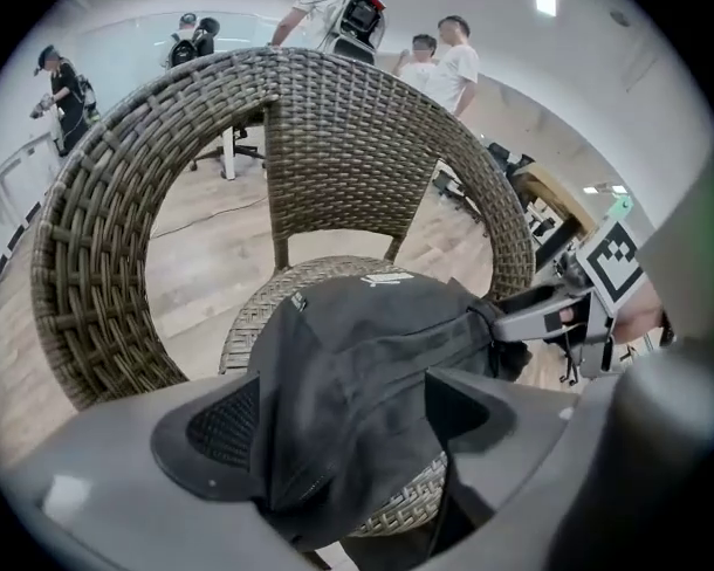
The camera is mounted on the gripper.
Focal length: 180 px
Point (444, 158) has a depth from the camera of 25.7 centimeters.
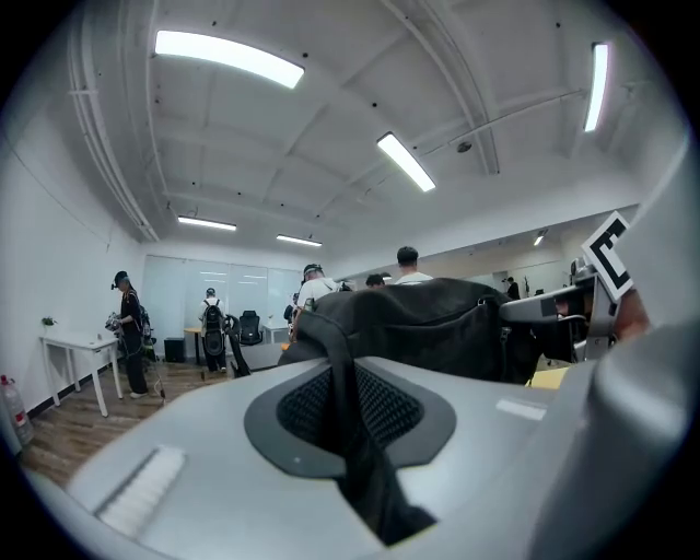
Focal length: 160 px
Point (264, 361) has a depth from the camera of 127.0 centimeters.
